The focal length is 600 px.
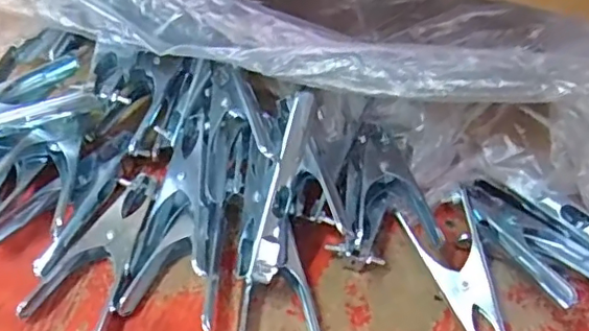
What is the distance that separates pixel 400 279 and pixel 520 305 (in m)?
0.093

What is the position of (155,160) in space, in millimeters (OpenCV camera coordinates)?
(-115, -4, 484)

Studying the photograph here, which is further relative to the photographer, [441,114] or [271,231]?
[441,114]

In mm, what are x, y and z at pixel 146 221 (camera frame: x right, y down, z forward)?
(-111, 42, 438)

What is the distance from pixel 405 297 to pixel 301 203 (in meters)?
0.105

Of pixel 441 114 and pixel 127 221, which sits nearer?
pixel 127 221

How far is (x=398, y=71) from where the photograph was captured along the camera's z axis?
1.264 feet

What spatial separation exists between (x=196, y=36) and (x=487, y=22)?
20.7 cm

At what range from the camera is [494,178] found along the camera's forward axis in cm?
46.6

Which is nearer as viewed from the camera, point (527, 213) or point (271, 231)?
point (271, 231)

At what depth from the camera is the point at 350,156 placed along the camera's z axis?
49.0cm

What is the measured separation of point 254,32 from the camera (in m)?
0.447

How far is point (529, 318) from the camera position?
1.469 ft

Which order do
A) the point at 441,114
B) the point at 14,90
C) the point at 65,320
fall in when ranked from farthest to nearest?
the point at 441,114 → the point at 14,90 → the point at 65,320

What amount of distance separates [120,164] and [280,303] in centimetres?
16.9

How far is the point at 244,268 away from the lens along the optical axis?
1.326 feet

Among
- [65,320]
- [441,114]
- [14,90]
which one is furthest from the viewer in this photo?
[441,114]

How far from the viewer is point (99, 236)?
42.4cm

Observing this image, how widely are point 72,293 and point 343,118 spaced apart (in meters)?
0.258

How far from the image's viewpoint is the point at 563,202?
1.451 ft

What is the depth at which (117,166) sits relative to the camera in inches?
18.53

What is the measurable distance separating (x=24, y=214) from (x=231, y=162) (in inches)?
6.34

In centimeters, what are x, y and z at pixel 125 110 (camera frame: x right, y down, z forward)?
(-14.8, -4.8, 51.9)
